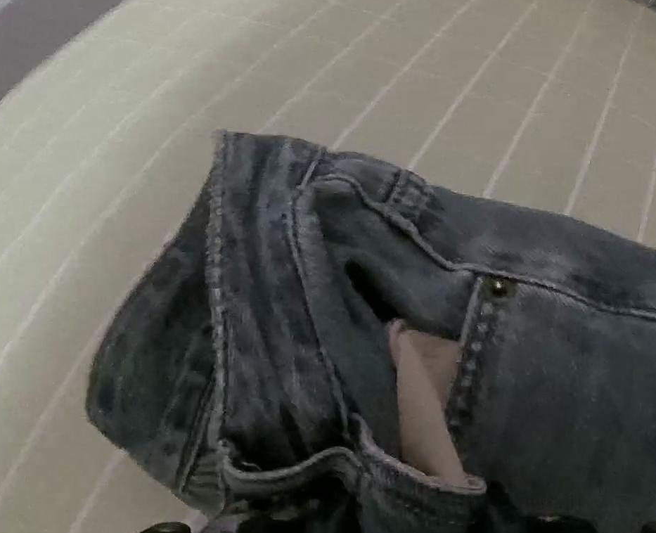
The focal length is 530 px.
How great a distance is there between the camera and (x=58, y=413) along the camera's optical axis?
0.179 metres

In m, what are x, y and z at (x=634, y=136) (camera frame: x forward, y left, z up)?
(0.247, -0.164, 0.080)

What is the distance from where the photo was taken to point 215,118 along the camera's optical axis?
0.258 meters

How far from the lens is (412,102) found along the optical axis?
0.846 ft

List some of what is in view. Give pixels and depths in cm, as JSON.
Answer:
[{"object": "pale green gridded mat", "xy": [67, 252], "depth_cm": 22.0}]

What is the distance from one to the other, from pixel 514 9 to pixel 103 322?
0.312 meters

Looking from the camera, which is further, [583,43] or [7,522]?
[583,43]

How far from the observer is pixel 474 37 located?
0.952 feet

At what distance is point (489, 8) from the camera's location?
0.311 m

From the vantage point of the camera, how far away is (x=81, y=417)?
17.7 centimetres

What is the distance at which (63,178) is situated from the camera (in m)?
0.245

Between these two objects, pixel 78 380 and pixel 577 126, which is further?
pixel 577 126

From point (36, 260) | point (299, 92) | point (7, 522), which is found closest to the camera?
point (7, 522)

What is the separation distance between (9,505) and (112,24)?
0.307 m

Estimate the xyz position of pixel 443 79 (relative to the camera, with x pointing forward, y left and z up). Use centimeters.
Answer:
(26.8, -5.9, 10.5)

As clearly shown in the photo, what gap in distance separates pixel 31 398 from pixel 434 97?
0.235 m

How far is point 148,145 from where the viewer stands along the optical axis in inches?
9.92

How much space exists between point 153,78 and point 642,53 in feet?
1.031
